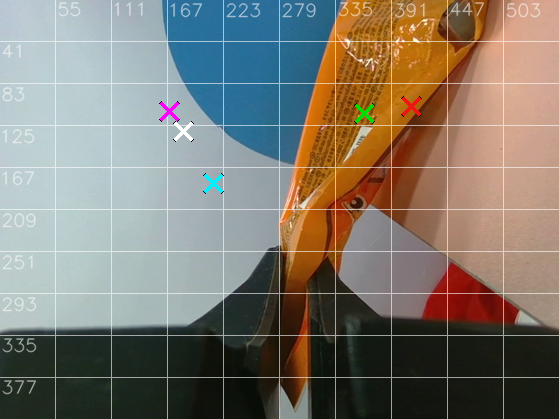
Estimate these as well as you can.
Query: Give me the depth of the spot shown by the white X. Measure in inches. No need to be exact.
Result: Approximately 26 inches.
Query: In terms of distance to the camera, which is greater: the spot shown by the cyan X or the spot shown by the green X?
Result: My answer is the spot shown by the cyan X.
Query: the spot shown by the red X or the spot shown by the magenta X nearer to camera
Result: Going with the spot shown by the red X.
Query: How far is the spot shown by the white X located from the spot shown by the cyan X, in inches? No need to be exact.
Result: Roughly 4 inches.
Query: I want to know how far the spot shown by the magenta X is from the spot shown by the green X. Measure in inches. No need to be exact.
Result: The distance is about 24 inches.
